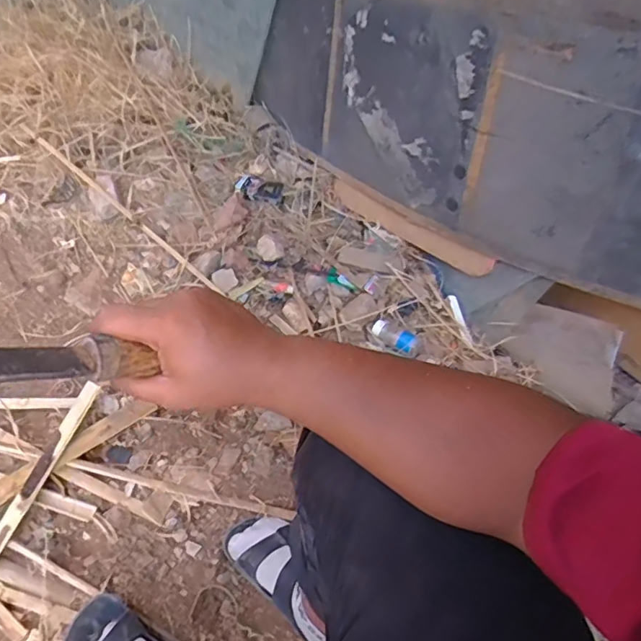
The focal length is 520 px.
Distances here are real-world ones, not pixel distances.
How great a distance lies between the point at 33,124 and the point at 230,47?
0.538 m

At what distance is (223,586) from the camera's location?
74.9cm

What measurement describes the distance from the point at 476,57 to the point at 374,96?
0.248 m

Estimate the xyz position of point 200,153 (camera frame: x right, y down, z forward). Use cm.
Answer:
(-30.0, -41.8, 132.7)

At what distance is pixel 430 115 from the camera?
3.100 ft

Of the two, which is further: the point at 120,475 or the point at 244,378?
the point at 120,475

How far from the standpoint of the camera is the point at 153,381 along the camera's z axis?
0.370m

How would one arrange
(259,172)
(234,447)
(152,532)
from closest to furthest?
(152,532) → (234,447) → (259,172)

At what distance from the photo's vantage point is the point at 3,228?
1199mm

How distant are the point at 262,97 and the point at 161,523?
1.081 meters

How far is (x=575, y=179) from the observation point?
2.699 ft

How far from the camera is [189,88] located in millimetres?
1501

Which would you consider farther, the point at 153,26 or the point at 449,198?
the point at 153,26

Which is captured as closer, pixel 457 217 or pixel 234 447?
pixel 234 447

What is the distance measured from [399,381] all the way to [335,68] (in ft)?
3.160

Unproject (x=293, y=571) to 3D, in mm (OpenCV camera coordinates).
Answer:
(-35, 333, 683)

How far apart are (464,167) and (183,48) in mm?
1024

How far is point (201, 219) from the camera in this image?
1.196m

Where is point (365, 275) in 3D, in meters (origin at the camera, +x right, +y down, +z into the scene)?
(0.095, -0.093, 1.098)

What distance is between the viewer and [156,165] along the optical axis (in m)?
1.302

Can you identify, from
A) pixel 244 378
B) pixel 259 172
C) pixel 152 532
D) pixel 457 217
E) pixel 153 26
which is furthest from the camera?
pixel 153 26

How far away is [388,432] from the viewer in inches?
14.15

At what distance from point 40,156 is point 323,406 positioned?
1256mm
